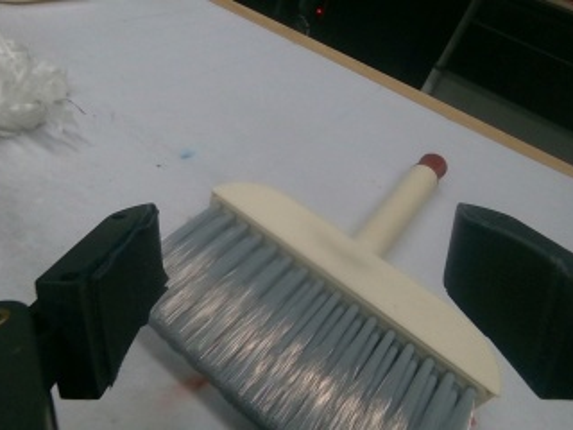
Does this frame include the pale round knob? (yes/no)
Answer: No
In this picture, how far from the camera is the spot at [387, 210] in inches? Just the number.
Answer: 10.5
Under 20 inches from the camera, the grey bristles at [289, 343]? (yes/no)
Answer: Yes
So how far away from us is the spot at [536, 253] in this picture in inches? Just the number.
Answer: 2.9
